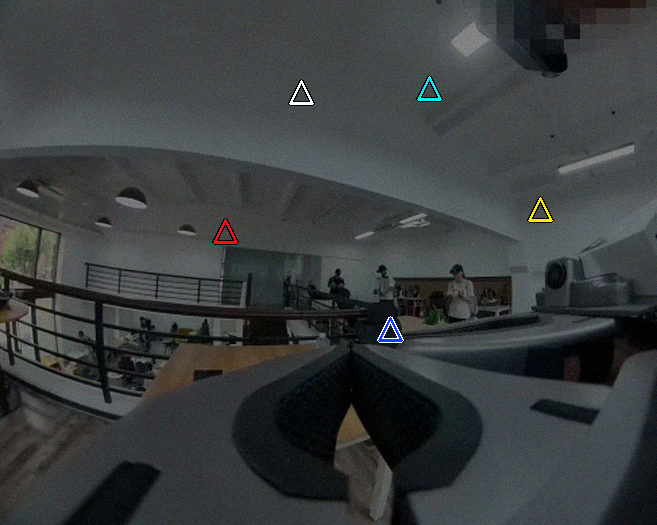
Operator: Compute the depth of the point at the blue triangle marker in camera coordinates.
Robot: approx. 1.72 m
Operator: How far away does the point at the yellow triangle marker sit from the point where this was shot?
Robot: approx. 2.79 m
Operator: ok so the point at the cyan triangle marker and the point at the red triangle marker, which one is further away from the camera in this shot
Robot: the point at the red triangle marker
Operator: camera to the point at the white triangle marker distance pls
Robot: approx. 1.70 m
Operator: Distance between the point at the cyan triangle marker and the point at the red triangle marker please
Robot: approx. 6.79 m
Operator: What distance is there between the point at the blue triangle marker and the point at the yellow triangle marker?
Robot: approx. 4.20 m
